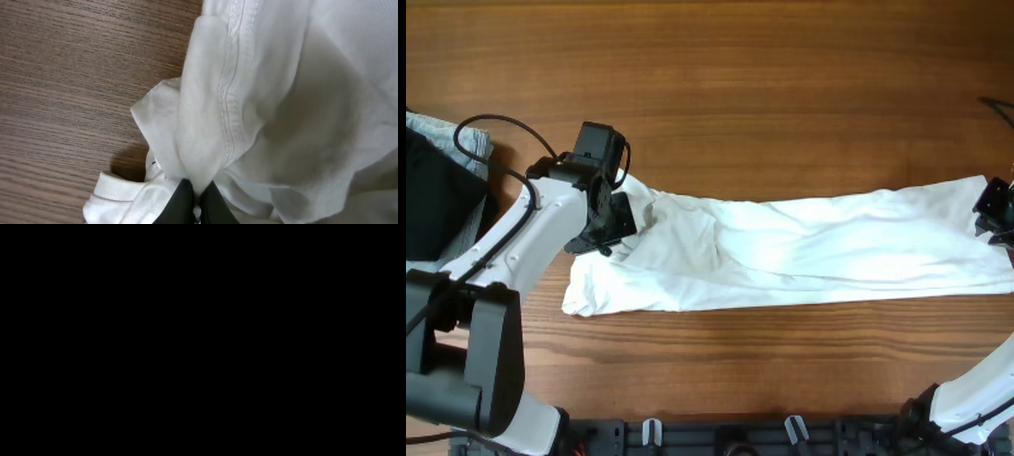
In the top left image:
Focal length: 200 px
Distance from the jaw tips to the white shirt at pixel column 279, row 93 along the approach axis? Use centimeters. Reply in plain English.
About 2.9 centimetres.
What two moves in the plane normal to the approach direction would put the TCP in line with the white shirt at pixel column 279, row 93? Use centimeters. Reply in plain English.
Correction is 4.3 centimetres right and 3.5 centimetres up.
